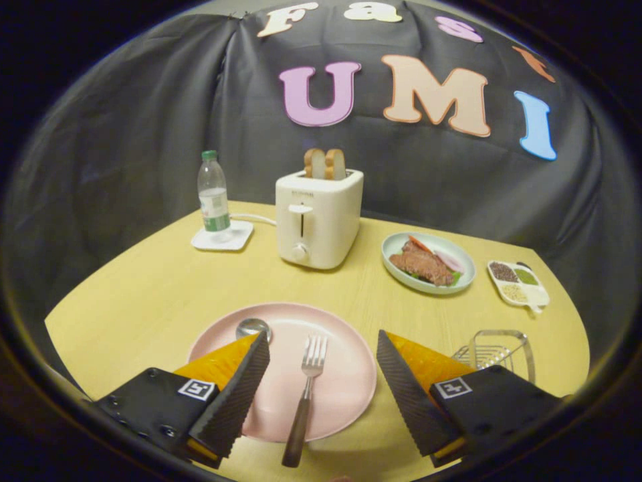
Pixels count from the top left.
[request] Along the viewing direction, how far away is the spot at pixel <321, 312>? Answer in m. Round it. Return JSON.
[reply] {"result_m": 0.27}
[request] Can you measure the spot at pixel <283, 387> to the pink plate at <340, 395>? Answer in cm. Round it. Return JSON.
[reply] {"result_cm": 6}
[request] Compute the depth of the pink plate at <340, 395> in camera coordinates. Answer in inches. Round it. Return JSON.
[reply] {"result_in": 7}
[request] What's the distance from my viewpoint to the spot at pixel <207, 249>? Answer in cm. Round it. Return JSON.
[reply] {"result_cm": 44}
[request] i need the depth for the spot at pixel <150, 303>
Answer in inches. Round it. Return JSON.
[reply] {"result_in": 11}
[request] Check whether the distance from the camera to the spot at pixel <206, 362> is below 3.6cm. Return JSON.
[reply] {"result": false}
